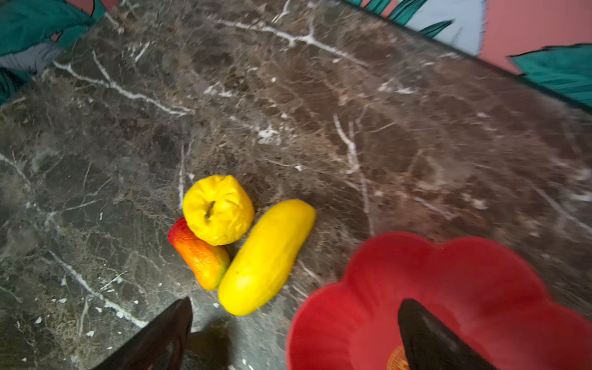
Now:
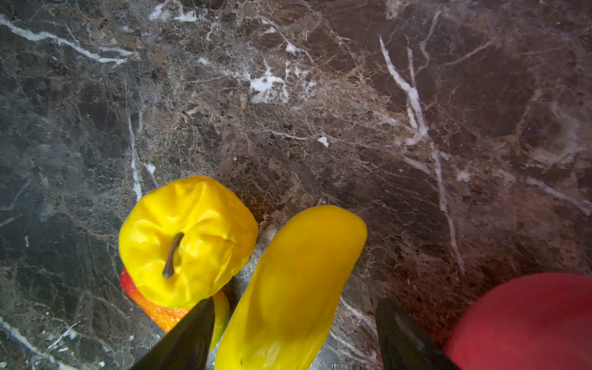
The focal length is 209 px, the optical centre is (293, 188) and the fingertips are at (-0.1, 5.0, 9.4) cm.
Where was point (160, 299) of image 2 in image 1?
[200, 230]
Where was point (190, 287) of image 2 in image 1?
[217, 225]
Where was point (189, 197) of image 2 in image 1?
[222, 182]
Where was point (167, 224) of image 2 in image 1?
[209, 194]
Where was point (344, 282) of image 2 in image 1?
[301, 241]
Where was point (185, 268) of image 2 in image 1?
[215, 215]
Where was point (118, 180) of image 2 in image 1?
[169, 182]
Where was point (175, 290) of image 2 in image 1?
[209, 226]
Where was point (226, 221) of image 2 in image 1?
[239, 196]
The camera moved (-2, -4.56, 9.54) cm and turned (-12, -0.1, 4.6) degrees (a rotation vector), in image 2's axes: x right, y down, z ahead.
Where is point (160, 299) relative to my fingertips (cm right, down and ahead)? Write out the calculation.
In image 1: (200, 230)
Lens distortion: small
Corrected for the turn = (200, 230) rotated by (12, 0.1, -4.6) degrees = (204, 193)
Disparity in y = 193 - 299 = -106 px
Pixels from centre = 193 - 188 = 5 px
Depth = (focal length * move down - pixels from centre * move ahead) / disparity = (209 * (-4.56) - 5 * 9.54) / (-106) = (-953.04 - 47.7) / (-106) = -1000.74 / (-106) = 9.4 cm
Right of the camera: about -6.1 cm
Down from the camera: about 4.7 cm
Offset = (right, down, depth) - fingertips = (-6.1, 4.7, 9.4) - (-0.1, 5.0, 9.4) = (-6.0, -0.3, 0.0) cm
Between the fingers? no
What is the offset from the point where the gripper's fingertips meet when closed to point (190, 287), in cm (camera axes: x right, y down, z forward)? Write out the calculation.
In image 1: (217, 225)
Lens distortion: small
Corrected for the turn = (217, 225) rotated by (12, 0.1, -4.6) degrees = (220, 187)
Disparity in y = 187 - 287 = -100 px
Pixels from centre = 187 - 188 = -1 px
Depth = (focal length * move down - pixels from centre * move ahead) / disparity = (209 * (-4.56) - (-1) * 9.54) / (-100) = (-953.04 - (-9.54)) / (-100) = -943.5 / (-100) = 9.4 cm
Right of the camera: about -4.7 cm
Down from the camera: about 4.2 cm
Offset = (right, down, depth) - fingertips = (-4.7, 4.2, 9.4) - (-0.1, 5.0, 9.4) = (-4.6, -0.8, 0.0) cm
Between the fingers? maybe
